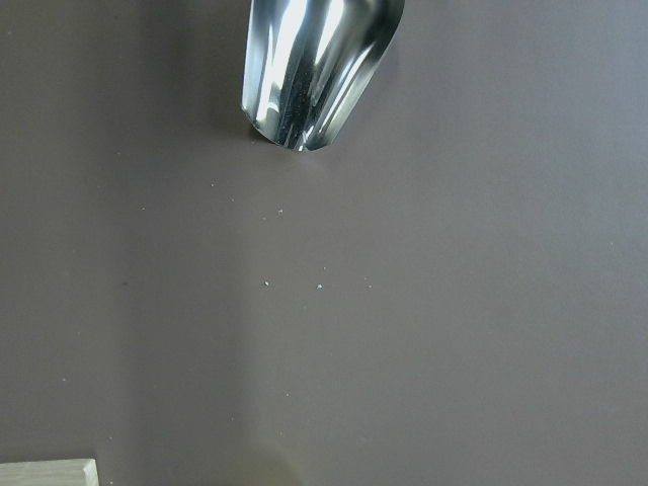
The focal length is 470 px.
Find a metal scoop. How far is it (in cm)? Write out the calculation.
Pixel: (314, 71)
Opposite edges: (243, 75), (373, 75)
Span in pixels = 373 − 243 = 130 px
Real span ≈ 8.8 cm
Depth = focal length × real span / span in pixels = 470 × 8.8 / 130 = 31.8 cm
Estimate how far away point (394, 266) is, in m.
0.351
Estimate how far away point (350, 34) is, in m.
0.315
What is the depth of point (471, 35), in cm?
33.9
